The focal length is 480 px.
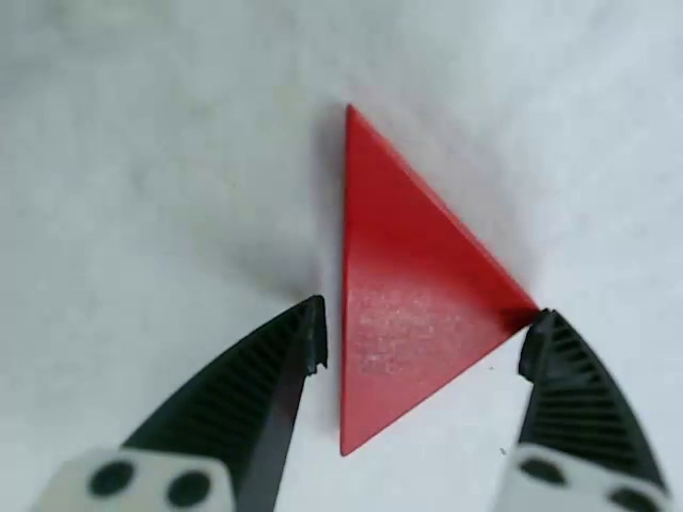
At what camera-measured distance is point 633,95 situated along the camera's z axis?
0.114m

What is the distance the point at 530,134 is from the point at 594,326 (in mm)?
62

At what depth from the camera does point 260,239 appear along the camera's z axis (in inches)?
4.79

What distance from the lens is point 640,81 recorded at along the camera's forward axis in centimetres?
11.3

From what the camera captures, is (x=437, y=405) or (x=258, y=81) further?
(x=437, y=405)

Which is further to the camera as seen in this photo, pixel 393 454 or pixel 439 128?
pixel 393 454

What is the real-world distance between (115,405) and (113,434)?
0.011 meters

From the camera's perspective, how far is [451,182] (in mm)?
119

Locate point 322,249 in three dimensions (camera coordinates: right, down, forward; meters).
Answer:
(-0.003, 0.000, 0.124)

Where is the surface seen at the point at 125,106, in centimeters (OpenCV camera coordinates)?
(-4.6, -3.1, 10.7)

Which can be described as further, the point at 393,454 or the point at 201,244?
the point at 393,454

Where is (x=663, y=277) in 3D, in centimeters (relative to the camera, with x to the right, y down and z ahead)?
(9.2, 0.8, 13.6)

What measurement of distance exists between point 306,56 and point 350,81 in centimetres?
1.1

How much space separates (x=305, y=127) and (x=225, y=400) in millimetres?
62

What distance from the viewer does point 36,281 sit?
0.122 metres

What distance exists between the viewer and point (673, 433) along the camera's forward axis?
16.3 centimetres

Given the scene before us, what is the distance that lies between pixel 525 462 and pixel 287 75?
0.088 metres

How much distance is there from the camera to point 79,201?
0.375ft

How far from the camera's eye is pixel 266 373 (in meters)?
0.101

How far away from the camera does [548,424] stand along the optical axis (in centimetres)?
8.7

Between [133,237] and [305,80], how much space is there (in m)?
0.056
